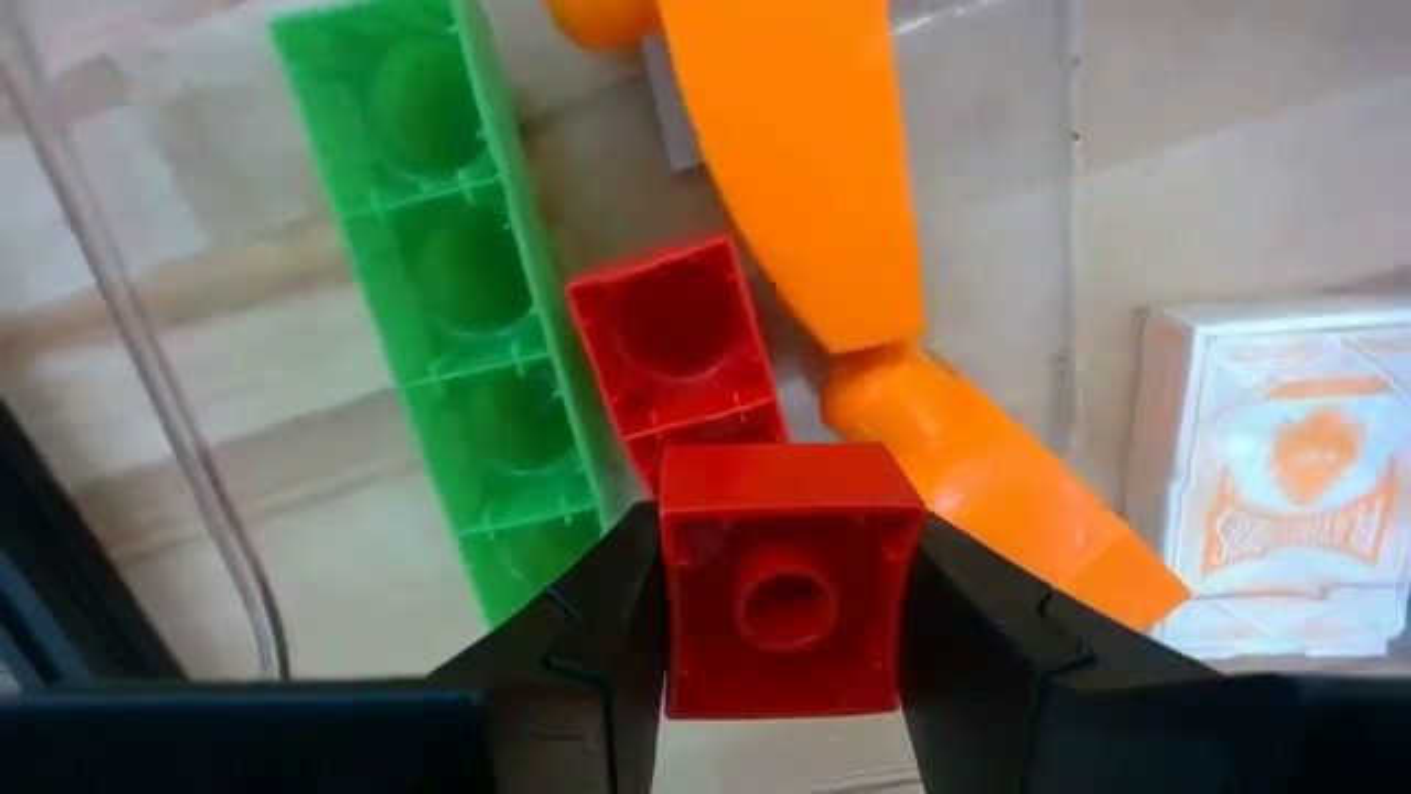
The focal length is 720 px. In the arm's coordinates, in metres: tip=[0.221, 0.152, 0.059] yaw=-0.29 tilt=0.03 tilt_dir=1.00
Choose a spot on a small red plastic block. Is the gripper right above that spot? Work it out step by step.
Small red plastic block: at (790, 517)
Spot straight below the gripper: (777, 528)
Gap right in the picture ≈ -0.001 m
Gap up in the picture ≈ 0.014 m
Picture right, in the arm's axes = (cos(yaw), sin(yaw)) = (cos(-0.29), sin(-0.29)) = (0.958, -0.286)
Picture up, in the arm's axes = (-sin(yaw), cos(yaw)) = (0.286, 0.958)
Move = gap right × picture right + gap up × picture up = -0.001 × (0.958, -0.286) + 0.014 × (0.286, 0.958) = (0.003, 0.014) m
Target = tip + move = (0.221, 0.152) + (0.003, 0.014) = (0.224, 0.166) m
Distance to move = √(0.003² + 0.014²) = 0.014 m
Lined up (within 0.02 m)? 0.014 < 0.02, so yes
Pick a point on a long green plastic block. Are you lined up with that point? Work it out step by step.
Long green plastic block: at (393, 73)
Spot straight below the gripper: (777, 528)
Gap right in the picture ≈ -0.065 m
Gap up in the picture ≈ 0.069 m
Picture right, in the arm's axes = (cos(yaw), sin(yaw)) = (cos(-0.29), sin(-0.29)) = (0.958, -0.286)
Picture up, in the arm's axes = (-sin(yaw), cos(yaw)) = (0.286, 0.958)
Move = gap right × picture right + gap up × picture up = -0.065 × (0.958, -0.286) + 0.069 × (0.286, 0.958) = (-0.043, 0.085) m
Target = tip + move = (0.221, 0.152) + (-0.043, 0.085) = (0.178, 0.237) m
Distance to move = √((-0.043)² + 0.085²) = 0.095 m
Lined up (within 0.02 m)? 0.095 ≥ 0.02, so no
